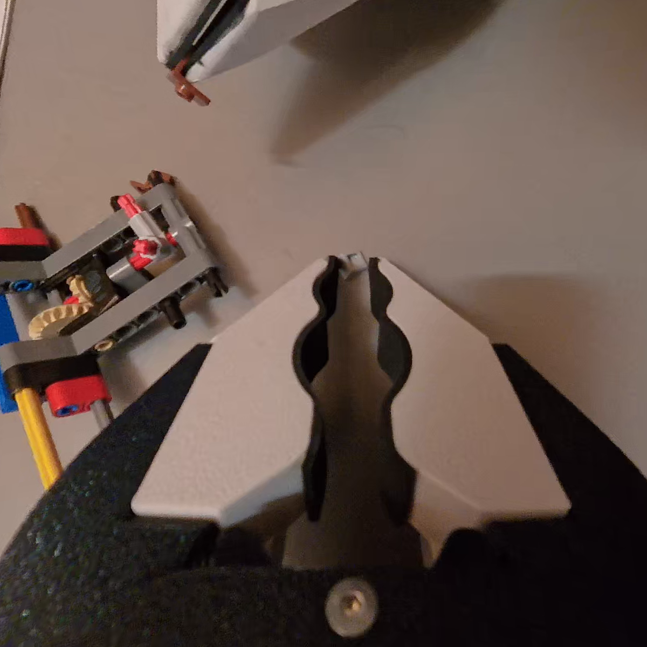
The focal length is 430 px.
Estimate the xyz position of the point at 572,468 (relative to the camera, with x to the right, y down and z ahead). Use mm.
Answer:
(41, 23, 68)

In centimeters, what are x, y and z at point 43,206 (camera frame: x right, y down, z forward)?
(-10.4, -4.5, 17.1)

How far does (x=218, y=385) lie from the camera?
0.289ft

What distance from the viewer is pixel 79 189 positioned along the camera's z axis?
171mm

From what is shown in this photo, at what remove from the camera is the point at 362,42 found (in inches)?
6.82

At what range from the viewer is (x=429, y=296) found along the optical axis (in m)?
0.111

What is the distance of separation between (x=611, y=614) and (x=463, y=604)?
0.75 inches

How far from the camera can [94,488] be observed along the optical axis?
7.1cm

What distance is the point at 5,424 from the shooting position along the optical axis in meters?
0.154

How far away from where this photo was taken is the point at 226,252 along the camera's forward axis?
0.524 feet

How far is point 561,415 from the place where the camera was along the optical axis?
77 mm

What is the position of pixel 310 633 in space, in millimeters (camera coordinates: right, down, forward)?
(-1, 34, 49)

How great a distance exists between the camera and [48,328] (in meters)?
0.141
